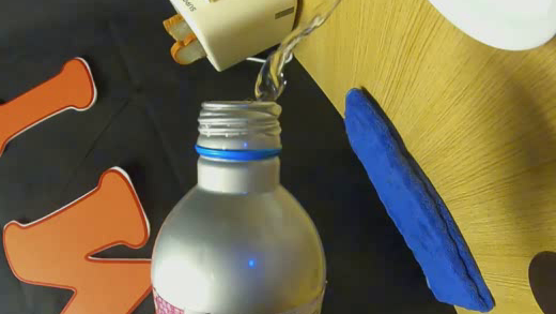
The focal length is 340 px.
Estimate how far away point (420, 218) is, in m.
0.39
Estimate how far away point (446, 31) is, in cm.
19.4
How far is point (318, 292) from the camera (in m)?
0.11
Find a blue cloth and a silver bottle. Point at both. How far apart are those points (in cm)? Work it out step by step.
Blue cloth: pixel (418, 211), depth ≈ 38.7 cm
Silver bottle: pixel (237, 263), depth ≈ 9.5 cm
Gap across the image ≈ 23.4 cm
Depth gap = 38.7 − 9.5 = 29.2 cm
Straight-line distance = √(gap across the image² + depth gap²) = √(23.4² + 29.2²) = 37.4 cm
